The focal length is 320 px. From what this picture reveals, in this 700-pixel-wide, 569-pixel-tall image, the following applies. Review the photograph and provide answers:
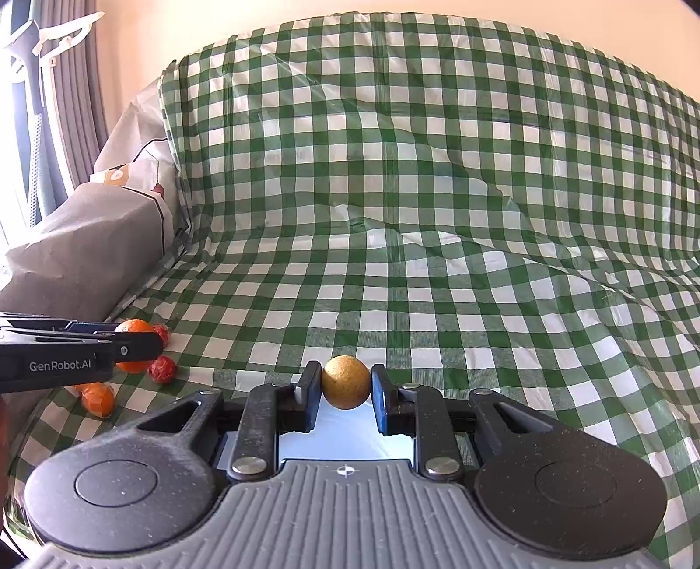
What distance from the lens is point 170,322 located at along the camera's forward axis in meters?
0.414

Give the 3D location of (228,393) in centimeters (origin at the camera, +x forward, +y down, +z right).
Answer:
(32.0, 10.6, -12.3)

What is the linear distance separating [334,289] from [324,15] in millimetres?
603

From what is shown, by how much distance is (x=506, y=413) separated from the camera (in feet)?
0.259

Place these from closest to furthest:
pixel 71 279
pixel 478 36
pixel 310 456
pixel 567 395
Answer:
pixel 310 456 < pixel 567 395 < pixel 71 279 < pixel 478 36

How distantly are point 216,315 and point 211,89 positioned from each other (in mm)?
469

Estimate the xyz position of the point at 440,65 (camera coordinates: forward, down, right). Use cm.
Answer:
(46.7, -40.7, 17.1)

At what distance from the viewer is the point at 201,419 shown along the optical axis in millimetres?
73

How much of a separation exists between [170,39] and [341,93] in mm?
593

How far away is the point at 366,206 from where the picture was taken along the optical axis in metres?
0.562

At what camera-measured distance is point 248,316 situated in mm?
425

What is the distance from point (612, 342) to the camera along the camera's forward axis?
12.41 inches

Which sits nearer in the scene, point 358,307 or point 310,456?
point 310,456

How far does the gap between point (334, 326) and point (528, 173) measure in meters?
0.448

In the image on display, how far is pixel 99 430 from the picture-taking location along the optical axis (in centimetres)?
26.3

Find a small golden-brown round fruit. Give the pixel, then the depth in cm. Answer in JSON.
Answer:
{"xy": [346, 382], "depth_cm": 12.2}

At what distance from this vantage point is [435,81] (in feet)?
1.583

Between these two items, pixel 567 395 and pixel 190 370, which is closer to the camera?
pixel 567 395
